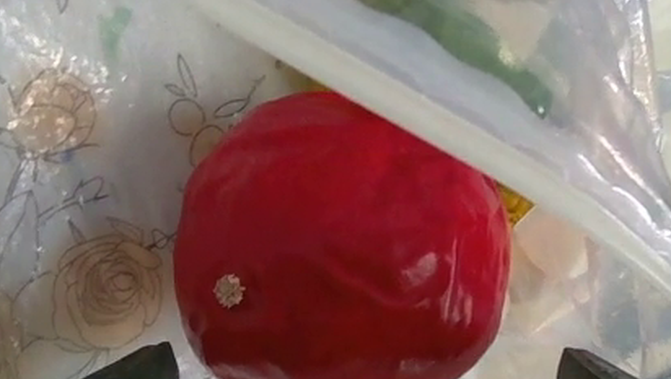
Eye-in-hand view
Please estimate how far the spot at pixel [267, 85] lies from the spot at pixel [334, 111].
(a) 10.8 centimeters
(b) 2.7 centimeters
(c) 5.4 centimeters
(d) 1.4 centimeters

c

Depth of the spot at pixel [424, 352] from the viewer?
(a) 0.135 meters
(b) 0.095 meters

a

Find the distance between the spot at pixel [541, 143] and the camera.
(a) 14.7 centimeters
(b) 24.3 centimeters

a

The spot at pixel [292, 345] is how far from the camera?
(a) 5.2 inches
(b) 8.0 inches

a

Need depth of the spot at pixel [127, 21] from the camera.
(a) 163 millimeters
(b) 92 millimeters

a

